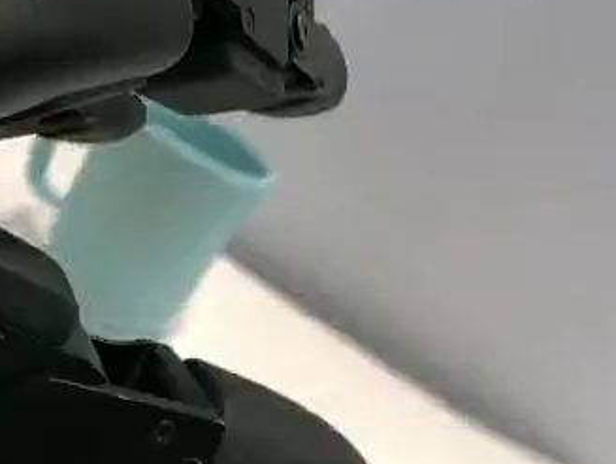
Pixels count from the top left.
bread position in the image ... Bread not visible
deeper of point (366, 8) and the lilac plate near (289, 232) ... No lilac plate in this image
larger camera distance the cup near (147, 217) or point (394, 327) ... point (394, 327)
